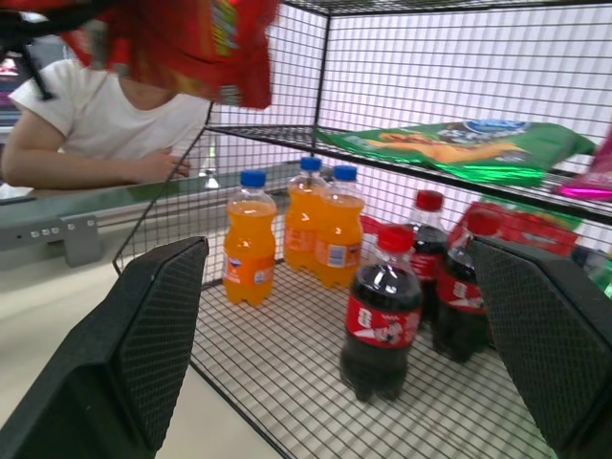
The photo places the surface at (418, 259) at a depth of 414 mm.
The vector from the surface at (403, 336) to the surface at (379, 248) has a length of 83 mm.
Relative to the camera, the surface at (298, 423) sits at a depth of 307 mm.
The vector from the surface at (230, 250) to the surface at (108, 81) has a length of 664 mm.
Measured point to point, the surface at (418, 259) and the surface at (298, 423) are 209 mm apart.
